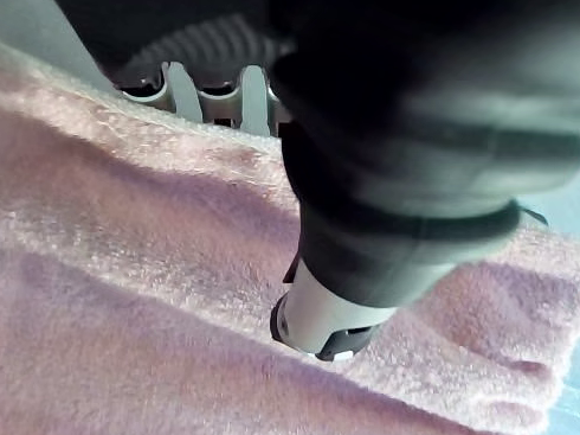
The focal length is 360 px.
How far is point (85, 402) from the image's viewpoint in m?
0.129

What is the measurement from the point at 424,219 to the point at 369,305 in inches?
1.02

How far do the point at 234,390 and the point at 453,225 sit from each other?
4.34 inches

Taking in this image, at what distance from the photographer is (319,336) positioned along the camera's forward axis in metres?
0.088

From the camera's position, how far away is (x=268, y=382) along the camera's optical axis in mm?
139

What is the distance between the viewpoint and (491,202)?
0.062m

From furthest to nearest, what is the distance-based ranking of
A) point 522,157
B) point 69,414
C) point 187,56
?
point 69,414 > point 187,56 > point 522,157

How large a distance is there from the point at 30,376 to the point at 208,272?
0.252 feet

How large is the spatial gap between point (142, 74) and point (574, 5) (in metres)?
0.079

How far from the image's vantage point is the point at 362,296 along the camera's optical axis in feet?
0.259

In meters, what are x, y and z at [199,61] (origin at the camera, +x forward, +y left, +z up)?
(0.076, 0.019, 0.033)

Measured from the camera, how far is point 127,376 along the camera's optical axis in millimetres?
134

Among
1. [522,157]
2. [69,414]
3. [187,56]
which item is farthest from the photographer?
[69,414]

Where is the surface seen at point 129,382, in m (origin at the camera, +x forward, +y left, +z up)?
(0.133, 0.062, -0.063)

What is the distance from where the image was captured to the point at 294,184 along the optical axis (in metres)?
0.071

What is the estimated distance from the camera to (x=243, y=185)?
138 mm

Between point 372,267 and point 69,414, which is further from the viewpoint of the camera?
point 69,414

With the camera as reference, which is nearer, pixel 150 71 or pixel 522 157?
pixel 522 157

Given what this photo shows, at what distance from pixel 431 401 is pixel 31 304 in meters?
0.161

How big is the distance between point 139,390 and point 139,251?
0.054 metres

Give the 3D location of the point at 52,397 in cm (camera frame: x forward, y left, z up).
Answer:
(12.7, 8.8, -6.7)

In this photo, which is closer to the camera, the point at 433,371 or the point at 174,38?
the point at 174,38

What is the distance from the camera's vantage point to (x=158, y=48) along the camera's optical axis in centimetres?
7.6
